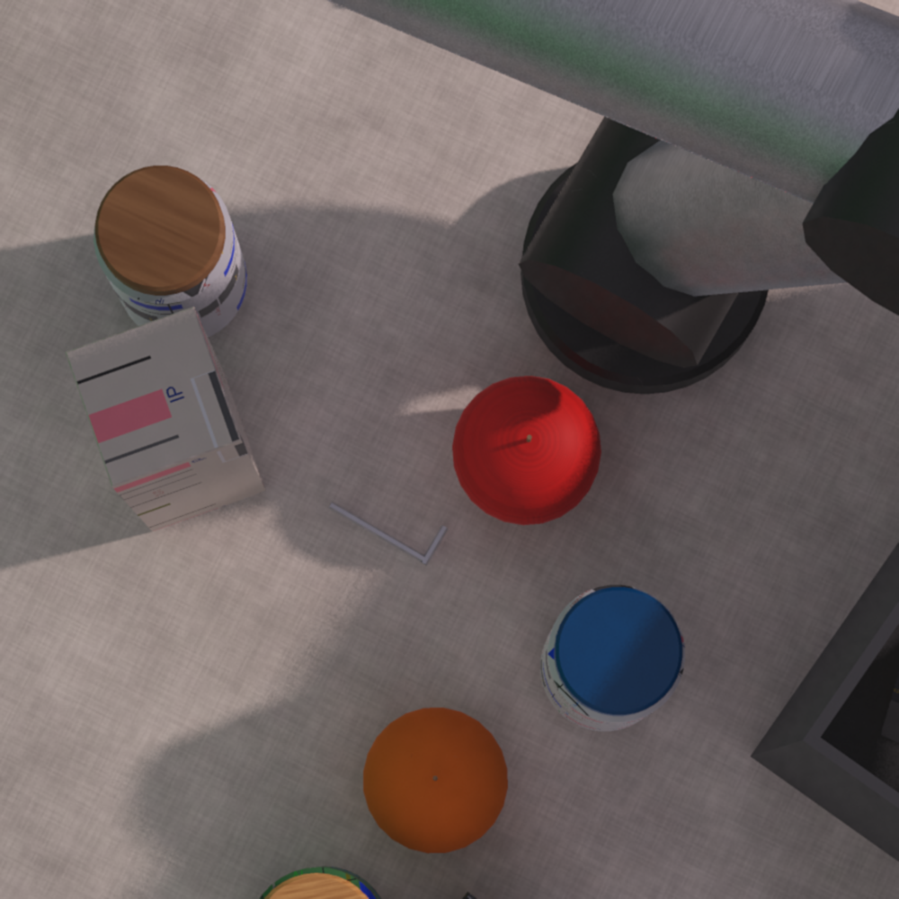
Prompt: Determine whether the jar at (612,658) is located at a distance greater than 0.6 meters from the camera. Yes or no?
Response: yes

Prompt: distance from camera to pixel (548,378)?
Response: 1.5 meters

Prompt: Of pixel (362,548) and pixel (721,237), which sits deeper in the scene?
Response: pixel (362,548)

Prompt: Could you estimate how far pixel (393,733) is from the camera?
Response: 1.4 meters

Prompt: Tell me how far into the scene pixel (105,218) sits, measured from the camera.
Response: 1.4 meters

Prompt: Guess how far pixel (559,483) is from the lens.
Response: 1.4 meters

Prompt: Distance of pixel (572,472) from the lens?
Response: 1.5 meters

